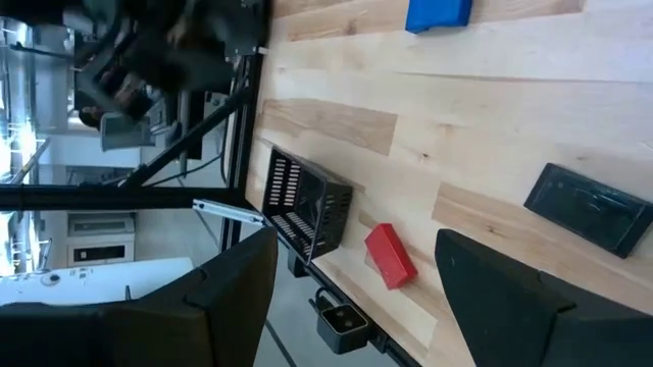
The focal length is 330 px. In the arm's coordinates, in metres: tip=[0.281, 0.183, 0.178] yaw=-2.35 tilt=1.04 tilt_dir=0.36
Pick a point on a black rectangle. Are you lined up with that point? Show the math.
Black rectangle: at (591, 208)
Going straight down, the gripper lands at: (583, 217)
Offset right in the picture ≈ 0.004 m
Offset up in the picture ≈ 0.006 m
Picture right, in the arm's axes = (cos(yaw), sin(yaw)) = (cos(-2.35), sin(-2.35)) = (-0.703, -0.711)
Picture up, in the arm's axes = (-sin(yaw), cos(yaw)) = (0.711, -0.703)
Move = offset right × picture right + offset up × picture up = 0.004 × (-0.703, -0.711) + 0.006 × (0.711, -0.703) = (0.001, -0.007) m
Target = tip + move = (0.281, 0.183) + (0.001, -0.007) = (0.282, 0.176) m
Length of the move = √(0.001² + (-0.007)²) = 0.007 m
Lined up (within 0.02 m)? 0.007 < 0.02, so yes
